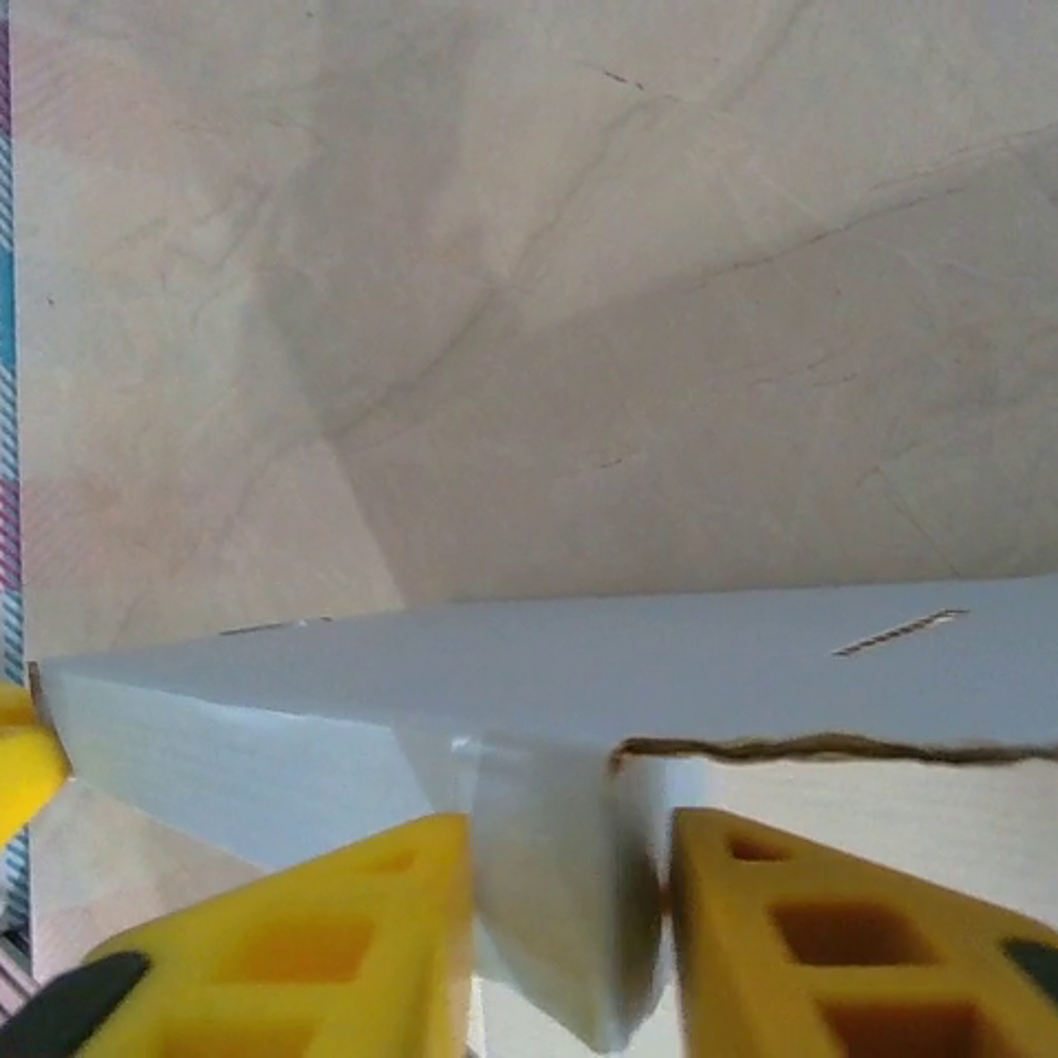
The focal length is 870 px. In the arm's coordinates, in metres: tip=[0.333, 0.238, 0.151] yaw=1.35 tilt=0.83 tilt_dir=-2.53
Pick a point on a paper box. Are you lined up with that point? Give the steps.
Paper box: at (186, 721)
Where the gripper would land if it went straight down: (570, 858)
Offset right in the image ≈ -0.096 m
Offset up in the image ≈ 0.005 m
Image right, in the arm's axes = (cos(yaw), sin(yaw)) = (cos(1.35), sin(1.35)) = (0.219, 0.976)
Image up, in the arm's axes = (-sin(yaw), cos(yaw)) = (-0.976, 0.219)
Move = offset right × image right + offset up × image up = -0.096 × (0.219, 0.976) + 0.005 × (-0.976, 0.219) = (-0.026, -0.093) m
Target = tip + move = (0.333, 0.238) + (-0.026, -0.093) = (0.307, 0.145) m
Distance to move = √((-0.026)² + (-0.093)²) = 0.097 m
Lined up (within 0.02 m)? 0.097 ≥ 0.02, so no
